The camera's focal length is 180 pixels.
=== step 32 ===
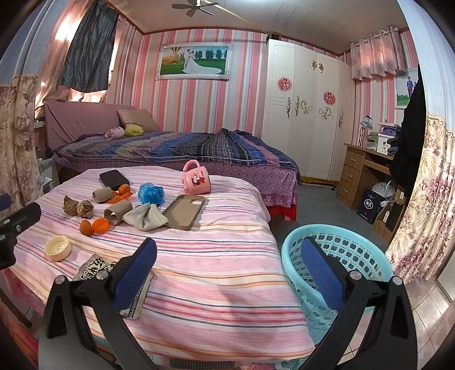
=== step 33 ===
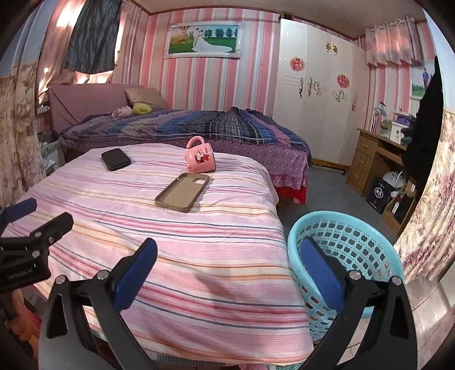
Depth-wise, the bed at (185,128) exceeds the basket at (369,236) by 77 cm.
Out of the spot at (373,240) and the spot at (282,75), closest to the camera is the spot at (373,240).
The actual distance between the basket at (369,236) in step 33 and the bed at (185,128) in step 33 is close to 108 cm.
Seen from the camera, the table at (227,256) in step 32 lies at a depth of 27 cm.
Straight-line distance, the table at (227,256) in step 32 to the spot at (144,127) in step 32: 273 cm.
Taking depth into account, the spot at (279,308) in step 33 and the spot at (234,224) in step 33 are 16 cm apart.
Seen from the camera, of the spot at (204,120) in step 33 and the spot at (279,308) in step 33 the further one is the spot at (204,120) in step 33.
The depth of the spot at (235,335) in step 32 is 15 cm.
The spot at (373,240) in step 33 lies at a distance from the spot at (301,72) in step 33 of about 239 cm.
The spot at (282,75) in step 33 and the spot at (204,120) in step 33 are 145 cm apart.
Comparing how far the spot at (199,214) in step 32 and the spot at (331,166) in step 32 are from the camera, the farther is the spot at (331,166) in step 32.
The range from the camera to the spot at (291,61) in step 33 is 180 cm.
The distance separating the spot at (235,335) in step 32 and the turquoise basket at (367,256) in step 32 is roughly 34 cm.
